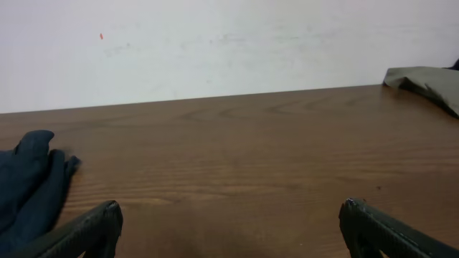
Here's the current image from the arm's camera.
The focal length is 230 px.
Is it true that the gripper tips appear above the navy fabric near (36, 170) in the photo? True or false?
False
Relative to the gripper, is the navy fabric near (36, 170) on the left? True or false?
True
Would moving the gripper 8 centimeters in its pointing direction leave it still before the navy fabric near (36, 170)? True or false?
True
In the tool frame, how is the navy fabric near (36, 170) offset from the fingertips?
Left 27.3 centimeters, down 12.3 centimeters, forward 19.3 centimeters
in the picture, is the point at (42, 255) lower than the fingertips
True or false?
True
